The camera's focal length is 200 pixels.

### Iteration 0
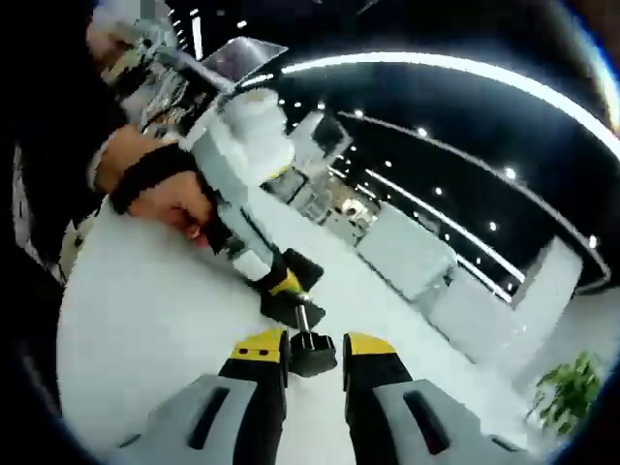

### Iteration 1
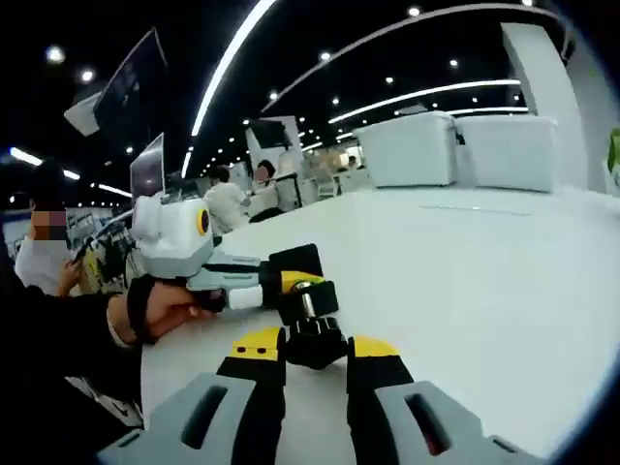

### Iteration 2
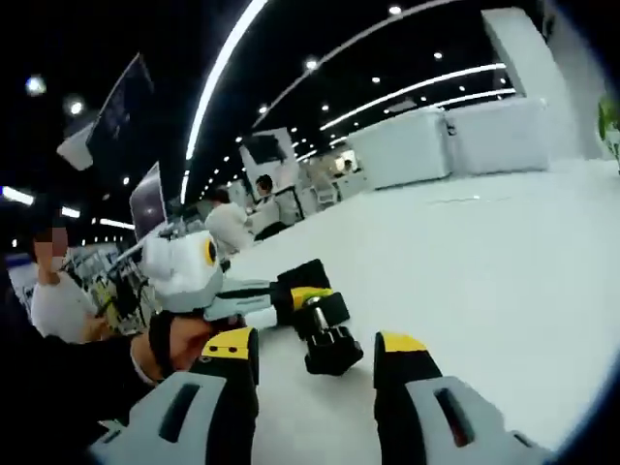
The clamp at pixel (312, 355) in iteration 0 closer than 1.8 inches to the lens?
No.
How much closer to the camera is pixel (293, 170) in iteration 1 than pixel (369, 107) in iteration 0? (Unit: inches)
57.6 inches.
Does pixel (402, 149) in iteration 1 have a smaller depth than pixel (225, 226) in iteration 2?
Yes.
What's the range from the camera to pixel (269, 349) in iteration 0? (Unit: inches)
Roughly 3.2 inches.
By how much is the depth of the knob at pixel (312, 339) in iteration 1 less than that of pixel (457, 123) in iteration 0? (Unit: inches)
79.9 inches.
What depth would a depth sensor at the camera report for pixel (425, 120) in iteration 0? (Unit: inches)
Roughly 103.8 inches.
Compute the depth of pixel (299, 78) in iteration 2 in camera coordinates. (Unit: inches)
Roughly 111.7 inches.
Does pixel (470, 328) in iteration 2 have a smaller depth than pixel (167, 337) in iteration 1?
Yes.
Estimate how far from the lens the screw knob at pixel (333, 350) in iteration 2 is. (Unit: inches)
Roughly 4.2 inches.
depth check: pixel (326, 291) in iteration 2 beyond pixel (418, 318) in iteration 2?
Yes.
